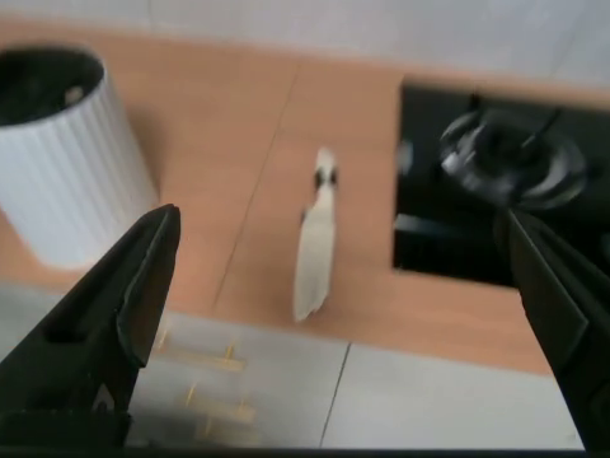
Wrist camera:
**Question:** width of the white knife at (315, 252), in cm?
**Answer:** roughly 4.2 centimetres

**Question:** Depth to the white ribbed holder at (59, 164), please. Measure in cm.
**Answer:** I'd estimate 36.9 centimetres.

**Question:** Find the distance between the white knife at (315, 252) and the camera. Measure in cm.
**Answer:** 49.7 centimetres or so.

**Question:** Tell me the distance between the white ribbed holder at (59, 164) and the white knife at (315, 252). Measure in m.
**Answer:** approx 0.279 metres

